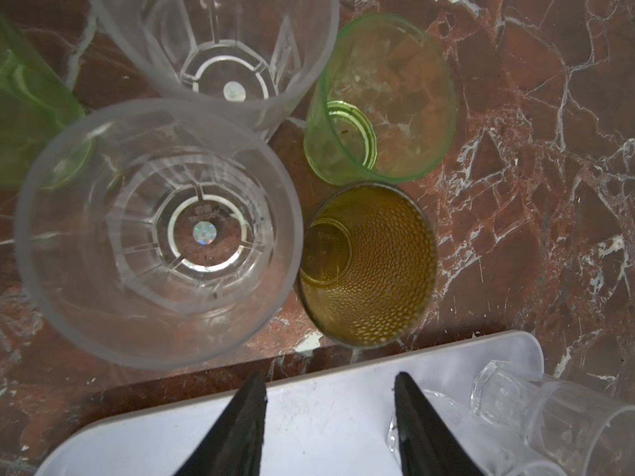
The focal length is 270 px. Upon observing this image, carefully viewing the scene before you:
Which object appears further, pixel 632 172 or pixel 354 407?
pixel 632 172

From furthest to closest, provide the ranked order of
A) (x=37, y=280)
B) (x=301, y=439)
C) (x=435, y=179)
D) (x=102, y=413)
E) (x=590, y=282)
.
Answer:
(x=590, y=282)
(x=435, y=179)
(x=301, y=439)
(x=102, y=413)
(x=37, y=280)

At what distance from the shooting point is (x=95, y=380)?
0.164m

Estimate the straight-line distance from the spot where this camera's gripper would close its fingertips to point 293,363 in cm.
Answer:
10.8

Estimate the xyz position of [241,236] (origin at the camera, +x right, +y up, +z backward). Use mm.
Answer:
(-50, 1, -183)

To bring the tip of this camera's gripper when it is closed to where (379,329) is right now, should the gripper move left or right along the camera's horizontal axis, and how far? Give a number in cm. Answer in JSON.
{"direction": "right", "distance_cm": 2.6}

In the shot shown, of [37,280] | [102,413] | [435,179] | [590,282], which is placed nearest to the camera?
[37,280]

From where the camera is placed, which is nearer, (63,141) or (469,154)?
(63,141)

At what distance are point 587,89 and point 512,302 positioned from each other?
0.791 feet

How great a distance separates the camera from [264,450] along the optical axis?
18.8 cm

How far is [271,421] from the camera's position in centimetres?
18.8

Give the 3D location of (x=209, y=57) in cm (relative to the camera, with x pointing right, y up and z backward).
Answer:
(-6.9, 10.8, -17.5)

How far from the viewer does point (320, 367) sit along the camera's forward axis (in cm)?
20.1

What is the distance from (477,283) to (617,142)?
25.9 centimetres

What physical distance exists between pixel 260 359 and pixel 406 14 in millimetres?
276

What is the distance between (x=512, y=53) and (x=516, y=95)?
3.7 cm

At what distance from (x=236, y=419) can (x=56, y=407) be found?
158mm

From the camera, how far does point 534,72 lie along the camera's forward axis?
0.837 feet

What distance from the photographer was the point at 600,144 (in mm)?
286

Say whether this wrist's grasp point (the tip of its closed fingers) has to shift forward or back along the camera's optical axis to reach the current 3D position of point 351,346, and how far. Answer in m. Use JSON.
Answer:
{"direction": "forward", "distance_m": 0.025}

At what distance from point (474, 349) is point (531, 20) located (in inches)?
12.06

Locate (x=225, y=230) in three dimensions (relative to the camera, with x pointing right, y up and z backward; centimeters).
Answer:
(-6.0, 0.5, -18.0)

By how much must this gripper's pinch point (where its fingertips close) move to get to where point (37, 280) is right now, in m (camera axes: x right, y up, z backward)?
(-0.087, 0.039, 0.010)

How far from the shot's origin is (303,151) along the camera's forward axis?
194mm

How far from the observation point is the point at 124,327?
3.77 inches

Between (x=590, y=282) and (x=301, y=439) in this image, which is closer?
(x=301, y=439)

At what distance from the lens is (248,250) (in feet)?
0.605
